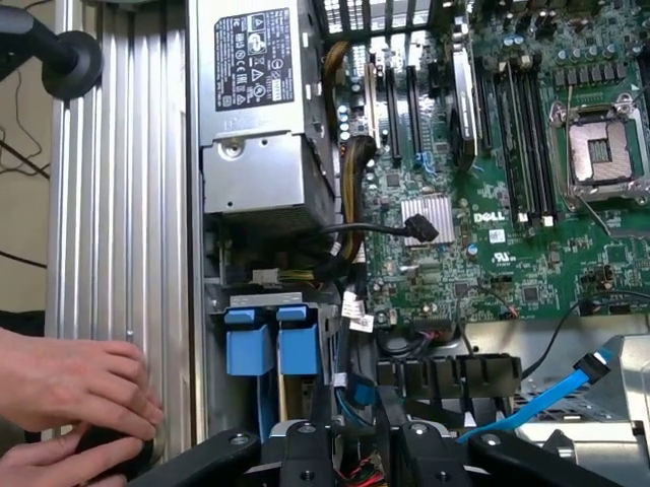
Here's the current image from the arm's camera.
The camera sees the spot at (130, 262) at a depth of 17 inches.
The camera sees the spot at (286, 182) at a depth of 10 inches.
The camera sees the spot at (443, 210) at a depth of 14 inches.
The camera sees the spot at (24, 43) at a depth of 16 inches.
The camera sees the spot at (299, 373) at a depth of 9 inches.
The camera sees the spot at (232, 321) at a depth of 9 inches.
